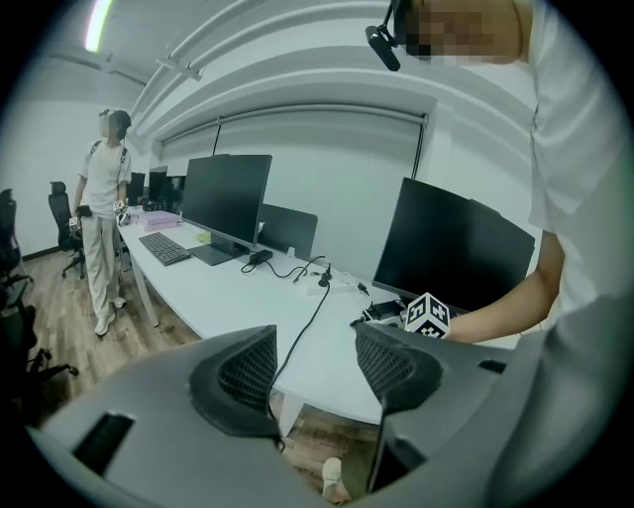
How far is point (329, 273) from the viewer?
0.603m

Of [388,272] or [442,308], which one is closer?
[442,308]

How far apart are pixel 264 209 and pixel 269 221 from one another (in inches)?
3.10

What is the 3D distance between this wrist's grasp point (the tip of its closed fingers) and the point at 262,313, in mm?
341

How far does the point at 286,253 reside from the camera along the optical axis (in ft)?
2.713

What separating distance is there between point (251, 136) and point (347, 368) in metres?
1.606

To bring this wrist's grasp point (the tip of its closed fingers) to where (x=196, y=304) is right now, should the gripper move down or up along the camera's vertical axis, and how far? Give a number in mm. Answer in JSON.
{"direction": "down", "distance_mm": 88}

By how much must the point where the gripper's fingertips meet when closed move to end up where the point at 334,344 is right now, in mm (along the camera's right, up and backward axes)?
(31, -174, -226)

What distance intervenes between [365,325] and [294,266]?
2.134 feet

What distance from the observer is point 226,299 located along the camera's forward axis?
394 mm

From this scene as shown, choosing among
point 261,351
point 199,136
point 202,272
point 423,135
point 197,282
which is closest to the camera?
point 261,351

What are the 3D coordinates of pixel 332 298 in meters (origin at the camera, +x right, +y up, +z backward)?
(0.051, -0.164, -0.532)

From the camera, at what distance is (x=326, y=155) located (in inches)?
34.67

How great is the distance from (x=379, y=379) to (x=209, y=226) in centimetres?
73.9

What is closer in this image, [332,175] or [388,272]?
[388,272]

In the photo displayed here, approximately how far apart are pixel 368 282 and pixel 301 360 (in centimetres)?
53.2

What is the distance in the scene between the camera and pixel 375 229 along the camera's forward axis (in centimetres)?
88.7

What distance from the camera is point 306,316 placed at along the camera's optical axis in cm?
41.7

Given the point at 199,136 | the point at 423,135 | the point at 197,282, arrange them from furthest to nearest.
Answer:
the point at 199,136 → the point at 423,135 → the point at 197,282

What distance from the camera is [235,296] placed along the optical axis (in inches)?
16.47

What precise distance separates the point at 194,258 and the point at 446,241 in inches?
36.20

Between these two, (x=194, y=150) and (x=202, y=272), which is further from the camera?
(x=194, y=150)

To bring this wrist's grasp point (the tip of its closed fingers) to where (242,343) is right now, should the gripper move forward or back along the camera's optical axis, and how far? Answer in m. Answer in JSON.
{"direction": "back", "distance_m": 0.051}

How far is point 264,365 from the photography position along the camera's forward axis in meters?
0.075

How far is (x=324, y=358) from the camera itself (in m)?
0.293

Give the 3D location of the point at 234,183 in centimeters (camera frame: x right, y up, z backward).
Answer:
(-31.7, 26.5, -48.8)

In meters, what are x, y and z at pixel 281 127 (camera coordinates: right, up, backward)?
(-0.282, 0.970, -0.930)
